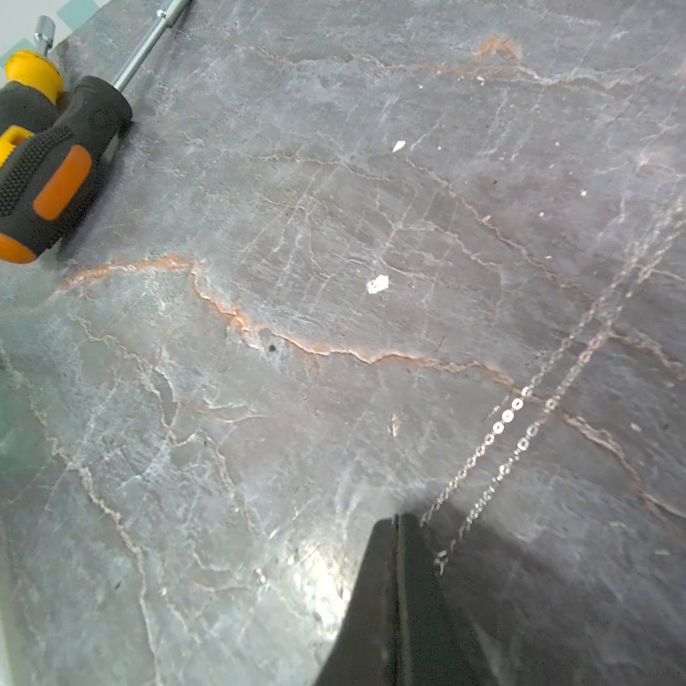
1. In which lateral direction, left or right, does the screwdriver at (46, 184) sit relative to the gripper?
Left.
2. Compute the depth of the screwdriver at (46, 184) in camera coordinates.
17.4 cm.
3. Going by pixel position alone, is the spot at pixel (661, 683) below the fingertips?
Yes.
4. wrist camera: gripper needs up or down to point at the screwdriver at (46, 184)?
Up.
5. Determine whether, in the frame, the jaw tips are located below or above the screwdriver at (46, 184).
Below.
